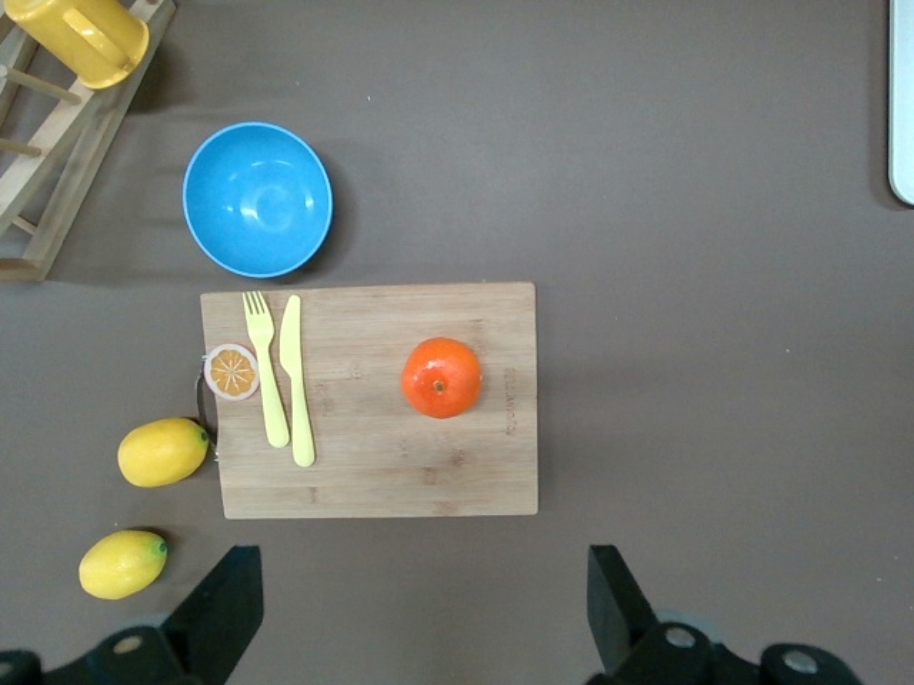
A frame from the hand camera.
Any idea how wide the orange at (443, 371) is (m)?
It measures about 0.072 m.
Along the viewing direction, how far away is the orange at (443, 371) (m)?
It's about 0.485 m away.
